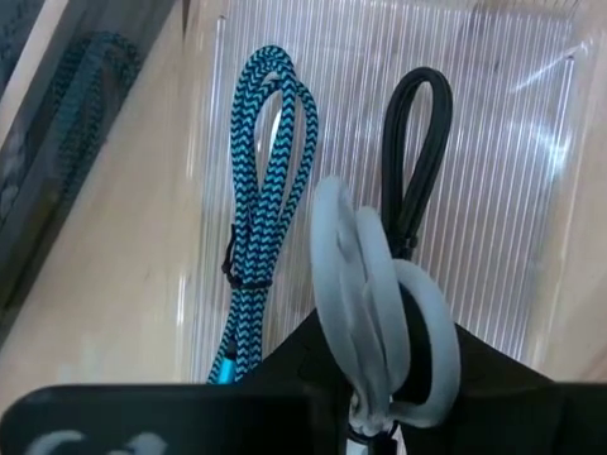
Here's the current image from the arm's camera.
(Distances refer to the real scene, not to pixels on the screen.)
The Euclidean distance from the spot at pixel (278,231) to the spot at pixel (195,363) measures 65 millimeters.
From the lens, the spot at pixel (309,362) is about 64 millimeters away.
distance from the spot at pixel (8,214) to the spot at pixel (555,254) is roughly 195 millimeters
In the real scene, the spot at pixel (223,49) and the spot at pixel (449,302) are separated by 118 millimeters, point to point.
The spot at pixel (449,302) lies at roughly 140 millimeters from the camera.
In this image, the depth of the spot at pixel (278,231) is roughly 139 millimeters.
